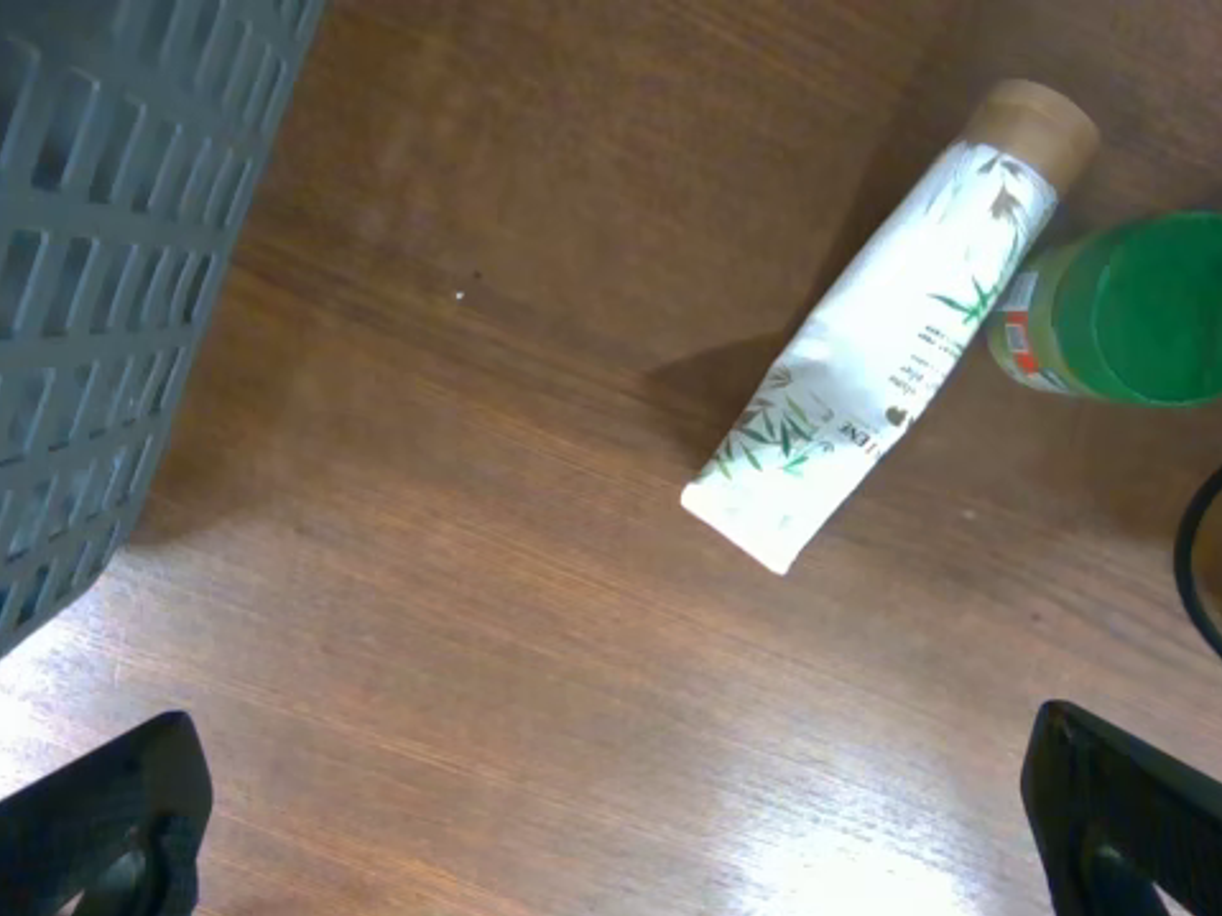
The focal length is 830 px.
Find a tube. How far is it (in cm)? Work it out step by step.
Position in the image: (866, 361)
Endpoints: (734, 541), (1061, 97)
Apparent size = √((1061 − 734)² + (541 − 97)²) = 551 px
True size ≈ 20.6 cm
Depth = focal length × true size ÷ apparent size = 830 × 20.6 ÷ 551 = 31.0 cm
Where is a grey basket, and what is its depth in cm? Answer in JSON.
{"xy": [39, 131], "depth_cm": 17.6}
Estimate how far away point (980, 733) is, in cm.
39.2
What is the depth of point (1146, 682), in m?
0.390
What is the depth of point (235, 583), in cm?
36.8
